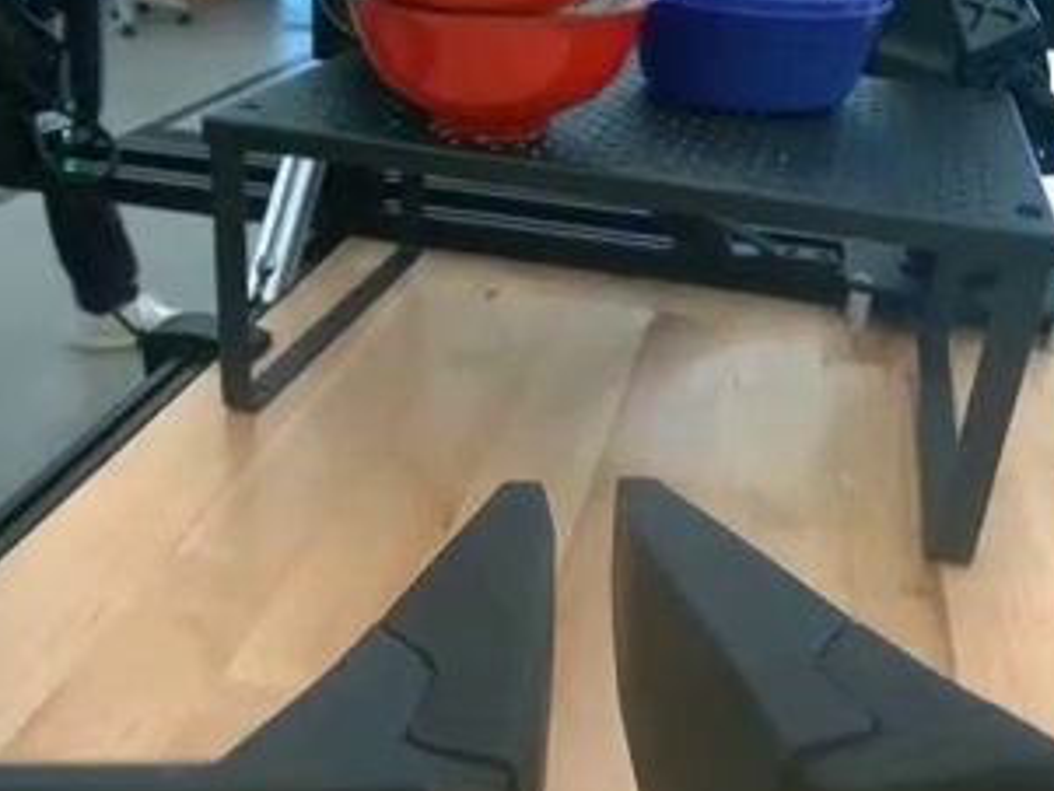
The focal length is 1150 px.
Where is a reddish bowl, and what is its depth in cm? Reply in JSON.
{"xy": [495, 68], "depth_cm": 41.0}
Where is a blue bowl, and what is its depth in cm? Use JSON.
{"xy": [758, 40], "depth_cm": 46.8}
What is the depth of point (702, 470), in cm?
49.0
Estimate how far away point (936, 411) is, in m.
0.53
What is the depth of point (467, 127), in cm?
43.8
